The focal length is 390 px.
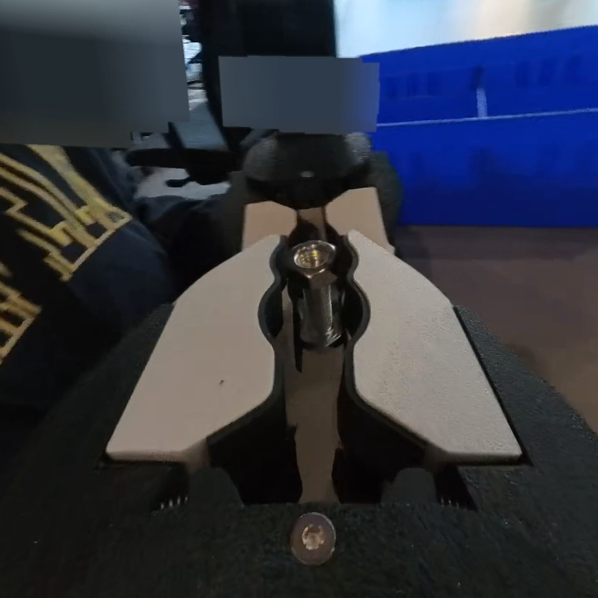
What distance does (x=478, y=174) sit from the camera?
0.287 meters

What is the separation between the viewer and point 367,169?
0.203m

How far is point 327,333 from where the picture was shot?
14.8cm

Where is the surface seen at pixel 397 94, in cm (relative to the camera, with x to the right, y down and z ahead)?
(11.9, -24.5, 43.9)

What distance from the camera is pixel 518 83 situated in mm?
394

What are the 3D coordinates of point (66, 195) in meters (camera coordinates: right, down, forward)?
(-0.126, -0.058, 0.213)

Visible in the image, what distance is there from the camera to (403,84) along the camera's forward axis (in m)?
0.431

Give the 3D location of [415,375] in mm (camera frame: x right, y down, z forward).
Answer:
(23, 14, 76)

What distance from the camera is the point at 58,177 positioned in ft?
0.701

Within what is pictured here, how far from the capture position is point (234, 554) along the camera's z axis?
0.163 feet

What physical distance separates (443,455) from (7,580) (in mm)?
61

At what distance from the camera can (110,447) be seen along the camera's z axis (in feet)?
0.217

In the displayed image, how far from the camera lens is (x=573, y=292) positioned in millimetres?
262

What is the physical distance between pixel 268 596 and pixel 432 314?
6.3 centimetres
